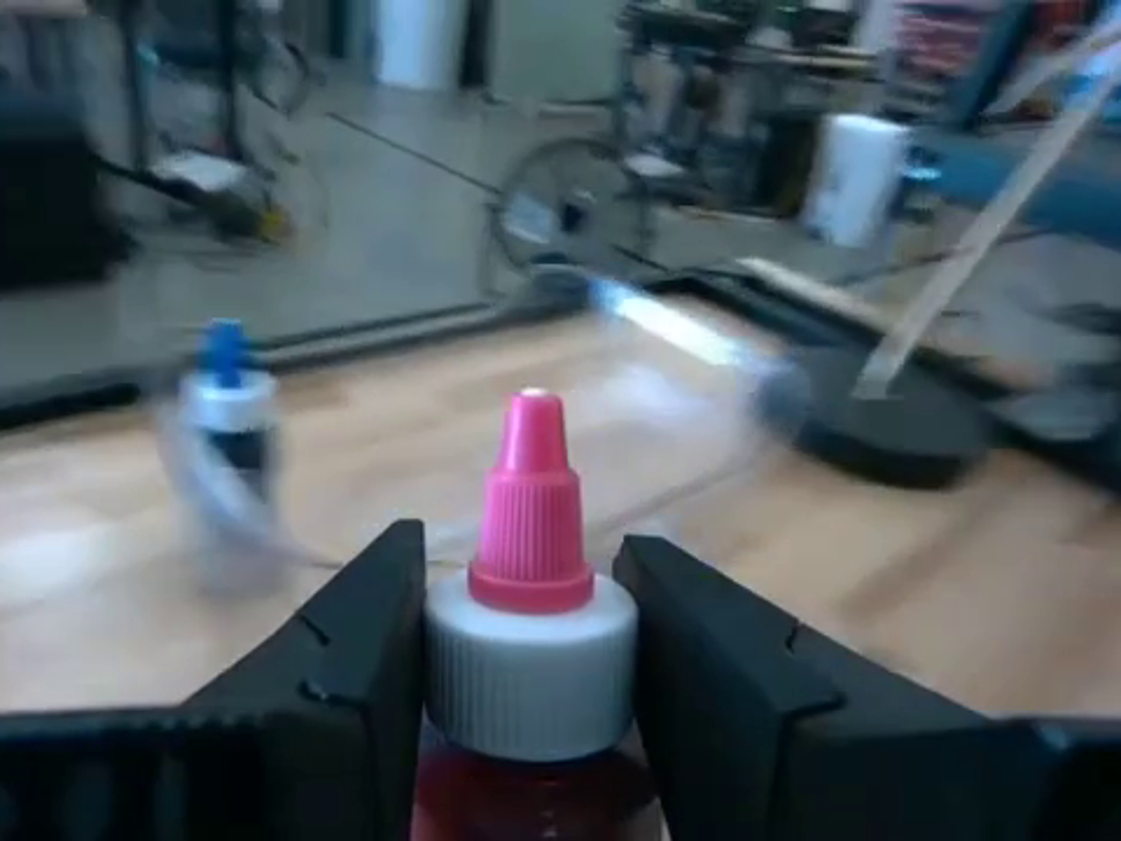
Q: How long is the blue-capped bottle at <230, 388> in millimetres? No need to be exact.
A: 54
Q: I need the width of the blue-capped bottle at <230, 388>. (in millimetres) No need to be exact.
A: 34
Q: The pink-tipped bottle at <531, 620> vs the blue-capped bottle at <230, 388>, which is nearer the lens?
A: pink-tipped bottle
